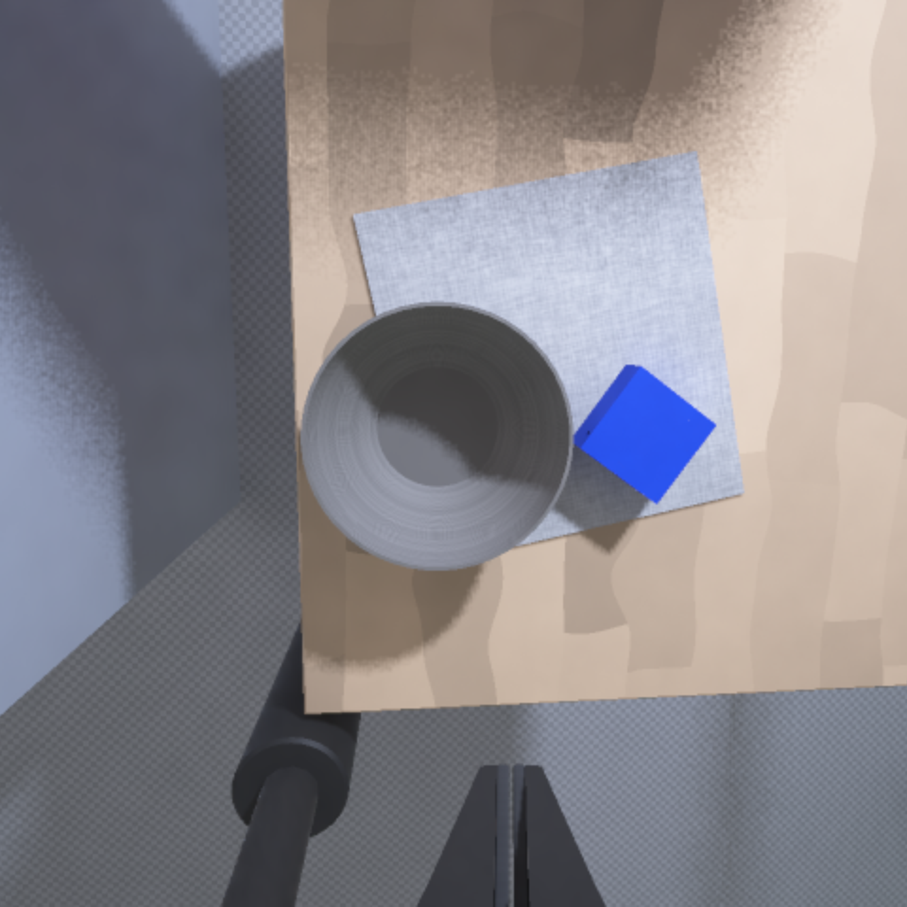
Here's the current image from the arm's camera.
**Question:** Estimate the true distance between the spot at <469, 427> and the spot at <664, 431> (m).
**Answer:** 0.145 m

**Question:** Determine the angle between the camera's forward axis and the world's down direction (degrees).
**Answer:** 10 degrees

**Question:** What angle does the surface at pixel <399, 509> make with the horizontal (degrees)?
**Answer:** 52 degrees

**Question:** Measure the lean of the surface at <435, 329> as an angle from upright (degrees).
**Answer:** 33 degrees

